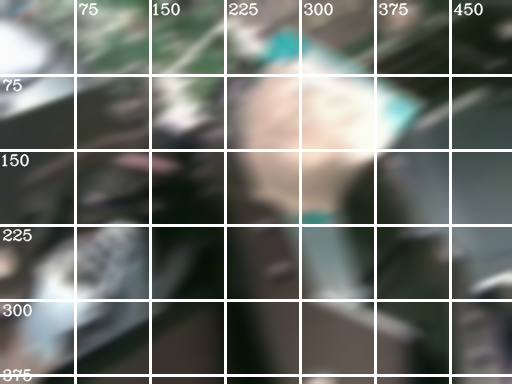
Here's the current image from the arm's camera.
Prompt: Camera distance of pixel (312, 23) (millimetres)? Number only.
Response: 295

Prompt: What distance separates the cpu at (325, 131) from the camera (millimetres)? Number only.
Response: 142

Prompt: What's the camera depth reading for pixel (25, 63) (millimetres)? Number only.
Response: 331

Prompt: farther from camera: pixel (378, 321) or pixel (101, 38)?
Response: pixel (101, 38)

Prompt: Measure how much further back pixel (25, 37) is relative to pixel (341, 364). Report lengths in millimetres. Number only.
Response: 253

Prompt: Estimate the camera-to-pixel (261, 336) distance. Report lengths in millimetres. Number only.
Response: 67

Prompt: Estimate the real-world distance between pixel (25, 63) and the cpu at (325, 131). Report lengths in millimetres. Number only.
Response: 261

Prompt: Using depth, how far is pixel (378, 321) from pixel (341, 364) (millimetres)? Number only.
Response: 24

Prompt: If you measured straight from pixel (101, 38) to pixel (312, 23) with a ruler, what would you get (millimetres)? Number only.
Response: 125

